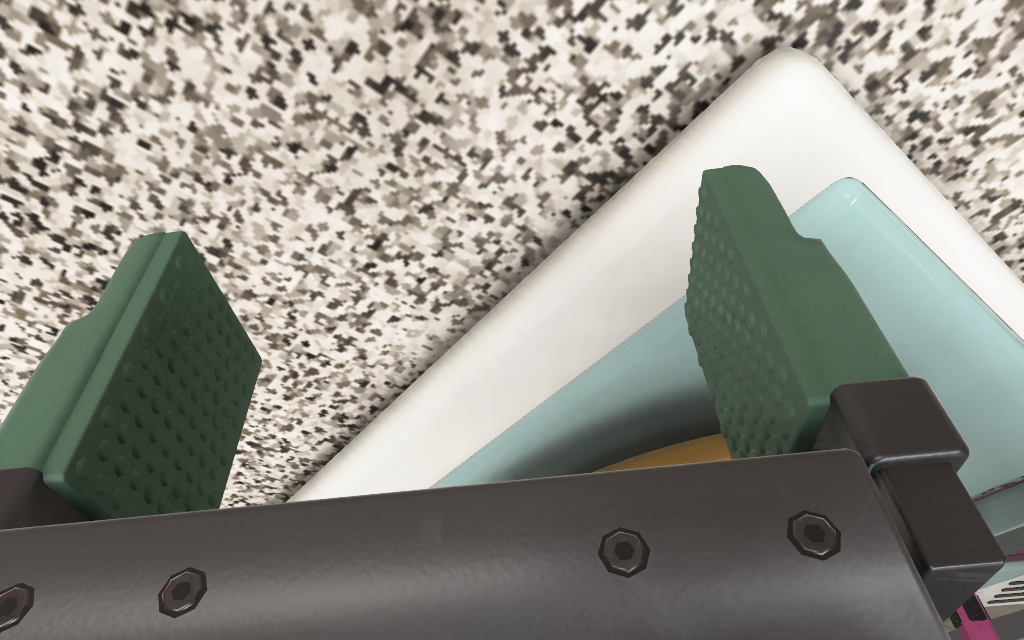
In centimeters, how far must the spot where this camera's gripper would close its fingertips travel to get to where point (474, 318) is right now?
21.0

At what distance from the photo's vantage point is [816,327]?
0.280 ft

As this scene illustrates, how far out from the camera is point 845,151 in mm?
242

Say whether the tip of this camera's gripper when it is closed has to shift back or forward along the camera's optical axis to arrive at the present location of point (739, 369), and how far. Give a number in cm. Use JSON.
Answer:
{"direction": "back", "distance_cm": 2.6}

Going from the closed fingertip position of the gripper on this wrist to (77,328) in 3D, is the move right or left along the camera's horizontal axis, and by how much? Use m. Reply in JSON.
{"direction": "left", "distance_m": 0.058}

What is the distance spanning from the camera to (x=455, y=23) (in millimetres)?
231

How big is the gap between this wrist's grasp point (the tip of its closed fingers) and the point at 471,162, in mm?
153

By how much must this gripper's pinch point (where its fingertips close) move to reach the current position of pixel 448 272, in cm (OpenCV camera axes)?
(-2.0, -1.4, 18.6)

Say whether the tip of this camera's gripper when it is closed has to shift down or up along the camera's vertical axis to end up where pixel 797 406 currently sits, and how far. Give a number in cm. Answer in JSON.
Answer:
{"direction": "down", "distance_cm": 2.0}

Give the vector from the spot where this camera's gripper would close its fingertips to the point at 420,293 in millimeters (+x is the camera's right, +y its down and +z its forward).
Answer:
(-35, -4, 195)

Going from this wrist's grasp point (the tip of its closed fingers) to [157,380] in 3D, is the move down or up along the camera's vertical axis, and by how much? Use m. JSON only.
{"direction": "down", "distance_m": 0.019}

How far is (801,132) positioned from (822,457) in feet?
0.67

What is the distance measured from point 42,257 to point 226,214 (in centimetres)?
9.4

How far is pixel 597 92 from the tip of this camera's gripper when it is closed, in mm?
153

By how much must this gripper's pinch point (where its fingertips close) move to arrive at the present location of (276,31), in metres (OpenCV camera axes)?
(-0.073, -0.094, 0.100)

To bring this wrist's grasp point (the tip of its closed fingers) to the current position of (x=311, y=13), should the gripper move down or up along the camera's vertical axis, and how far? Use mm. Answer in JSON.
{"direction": "up", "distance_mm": 99}

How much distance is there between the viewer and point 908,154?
27.9 cm

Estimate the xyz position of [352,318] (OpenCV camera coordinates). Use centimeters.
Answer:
(-8.3, -0.1, 33.7)

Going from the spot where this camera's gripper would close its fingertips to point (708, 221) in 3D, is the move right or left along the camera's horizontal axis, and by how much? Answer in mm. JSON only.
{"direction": "right", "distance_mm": 46}
